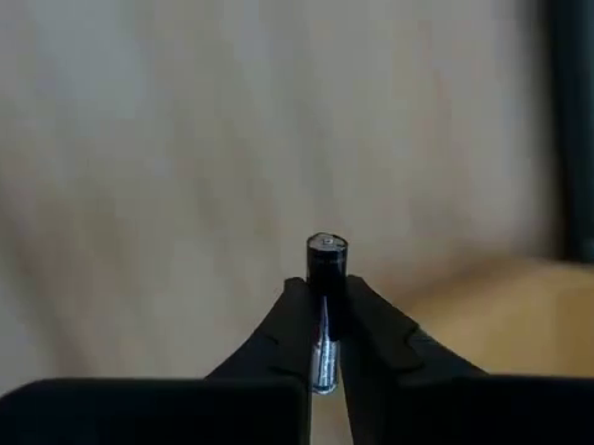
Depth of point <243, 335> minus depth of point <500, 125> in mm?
-36
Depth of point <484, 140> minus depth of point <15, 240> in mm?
71
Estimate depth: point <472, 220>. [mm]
219
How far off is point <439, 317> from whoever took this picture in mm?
187
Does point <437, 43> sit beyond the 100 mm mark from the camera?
yes
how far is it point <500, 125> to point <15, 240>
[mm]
232
